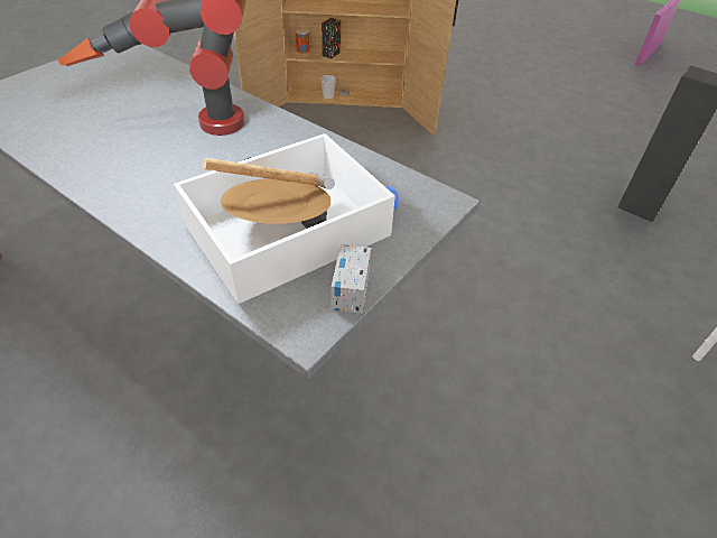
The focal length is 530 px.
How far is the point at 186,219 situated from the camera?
124.1cm

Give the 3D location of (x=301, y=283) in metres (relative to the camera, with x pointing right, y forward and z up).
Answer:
(-0.124, 1.168, -0.031)

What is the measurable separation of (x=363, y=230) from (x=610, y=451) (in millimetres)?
1122

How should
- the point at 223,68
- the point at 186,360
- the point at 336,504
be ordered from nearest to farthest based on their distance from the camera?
1. the point at 223,68
2. the point at 336,504
3. the point at 186,360

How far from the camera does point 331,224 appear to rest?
113.3 cm

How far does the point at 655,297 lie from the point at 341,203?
148.3 centimetres

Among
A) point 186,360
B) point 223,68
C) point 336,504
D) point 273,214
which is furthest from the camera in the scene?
point 186,360

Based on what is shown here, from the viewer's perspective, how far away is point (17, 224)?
91.09 inches

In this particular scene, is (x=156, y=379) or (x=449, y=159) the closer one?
(x=156, y=379)

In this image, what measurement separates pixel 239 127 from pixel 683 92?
5.625ft

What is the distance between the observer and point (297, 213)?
1179 mm

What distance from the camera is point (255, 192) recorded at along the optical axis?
125.9 cm

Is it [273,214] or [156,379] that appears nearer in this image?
[273,214]

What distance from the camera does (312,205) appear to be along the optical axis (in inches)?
47.68

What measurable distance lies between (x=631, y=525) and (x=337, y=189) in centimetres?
126.0

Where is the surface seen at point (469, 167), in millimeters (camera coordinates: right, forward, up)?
(567, 2709, 515)

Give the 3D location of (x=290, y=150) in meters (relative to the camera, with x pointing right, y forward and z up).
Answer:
(-0.168, 1.324, 0.294)

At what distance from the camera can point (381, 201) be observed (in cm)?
118.2

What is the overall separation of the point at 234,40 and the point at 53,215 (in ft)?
3.84

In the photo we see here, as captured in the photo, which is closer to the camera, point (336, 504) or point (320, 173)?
point (320, 173)

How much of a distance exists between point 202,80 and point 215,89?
4.8cm

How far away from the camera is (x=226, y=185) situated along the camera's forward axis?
4.194 ft

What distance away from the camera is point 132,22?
4.596ft
